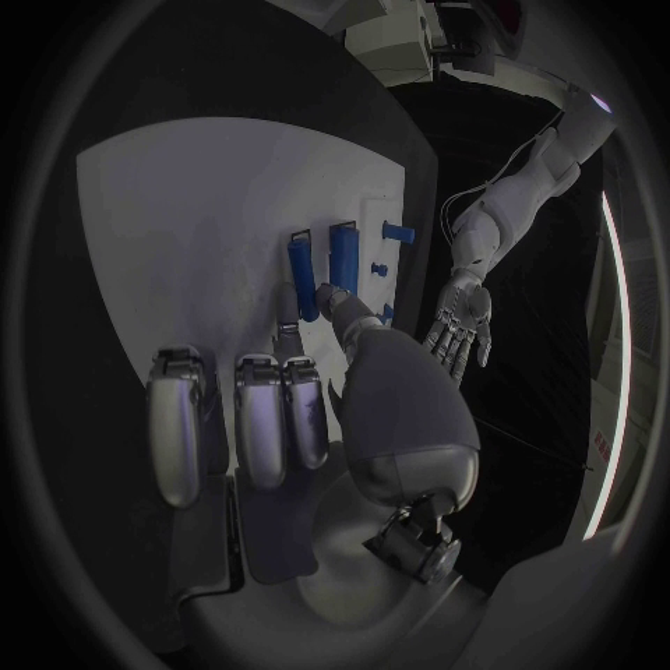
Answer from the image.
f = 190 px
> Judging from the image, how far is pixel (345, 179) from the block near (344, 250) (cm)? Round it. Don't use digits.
seven centimetres
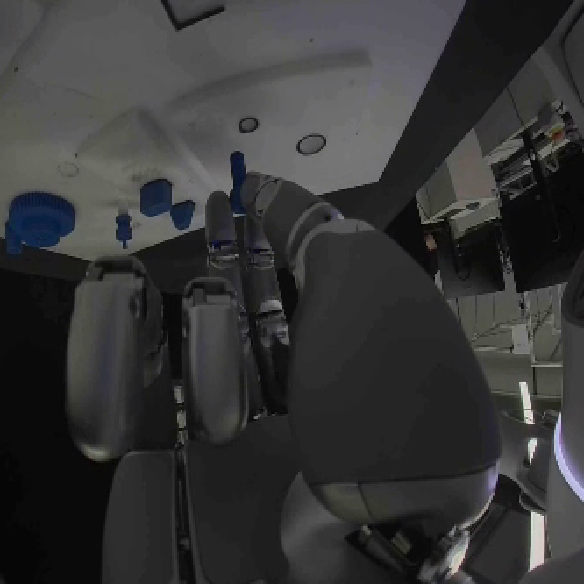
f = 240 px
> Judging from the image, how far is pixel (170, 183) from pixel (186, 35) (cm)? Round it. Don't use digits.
ten centimetres
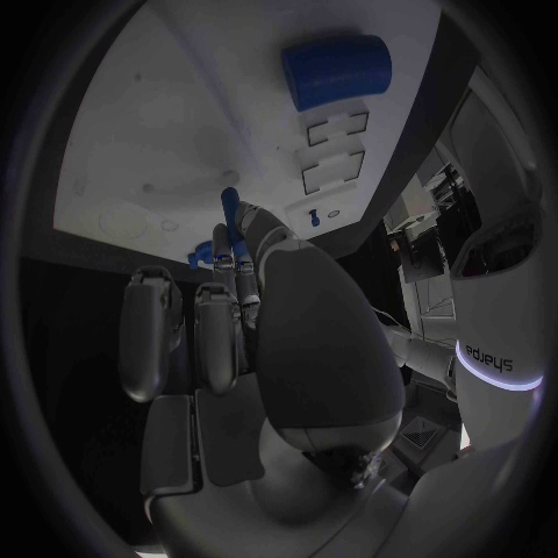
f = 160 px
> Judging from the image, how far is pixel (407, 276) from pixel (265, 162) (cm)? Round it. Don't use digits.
two hundred five centimetres
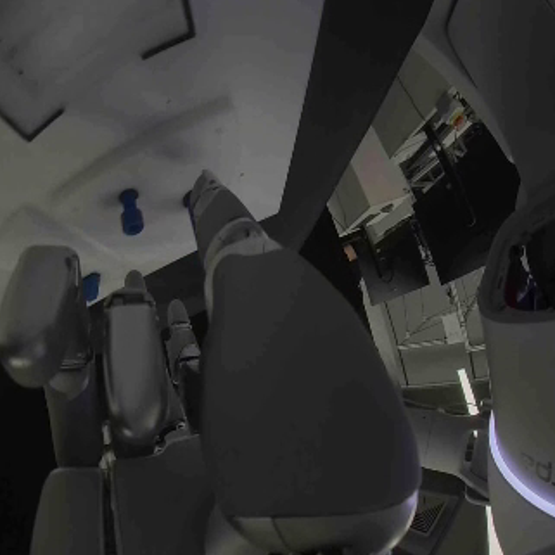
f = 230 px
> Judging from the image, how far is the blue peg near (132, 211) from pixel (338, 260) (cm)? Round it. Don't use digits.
one hundred forty-six centimetres
